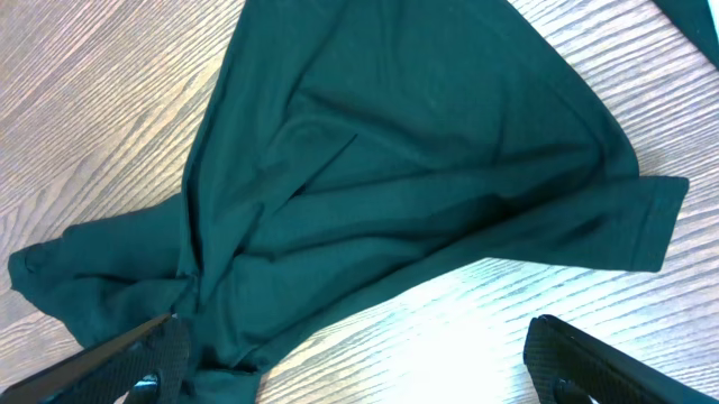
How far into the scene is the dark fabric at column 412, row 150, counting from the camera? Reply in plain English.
Relative to the camera, the dark fabric at column 412, row 150 sits at a depth of 11.7 inches.
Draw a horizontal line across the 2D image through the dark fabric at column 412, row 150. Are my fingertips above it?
No.
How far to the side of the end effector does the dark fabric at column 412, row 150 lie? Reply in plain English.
The arm's lateral step to align the jaws with the dark fabric at column 412, row 150 is 1.8 inches right.
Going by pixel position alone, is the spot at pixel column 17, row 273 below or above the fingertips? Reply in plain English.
In the photo, the spot at pixel column 17, row 273 is above the fingertips.
